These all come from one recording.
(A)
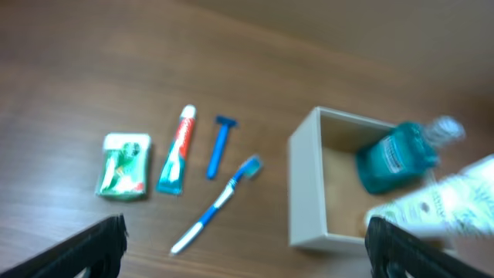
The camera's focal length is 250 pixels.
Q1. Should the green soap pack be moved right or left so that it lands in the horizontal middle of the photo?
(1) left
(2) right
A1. (2)

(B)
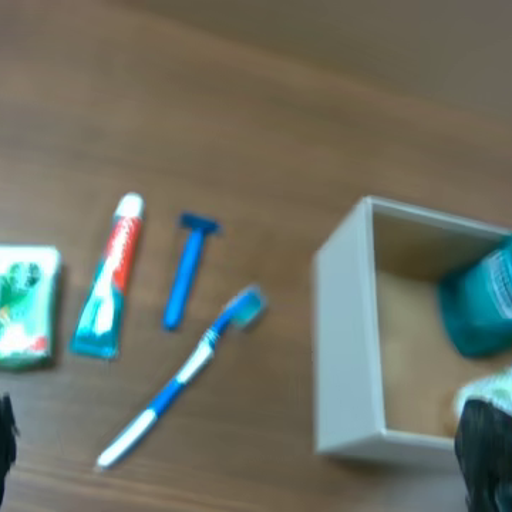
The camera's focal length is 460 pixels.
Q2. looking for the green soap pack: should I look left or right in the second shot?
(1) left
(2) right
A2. (1)

